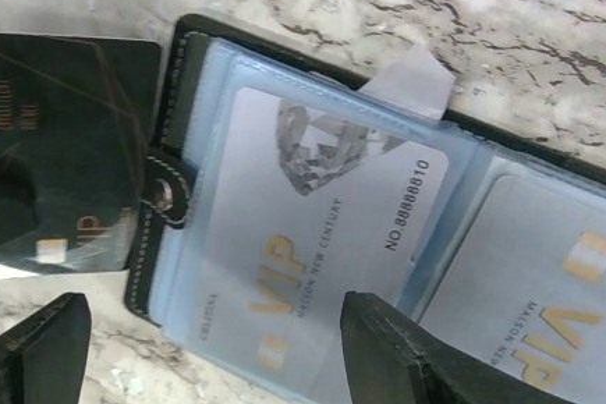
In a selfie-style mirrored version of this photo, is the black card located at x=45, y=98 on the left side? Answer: No
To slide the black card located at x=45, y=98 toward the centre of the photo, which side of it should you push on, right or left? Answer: Left
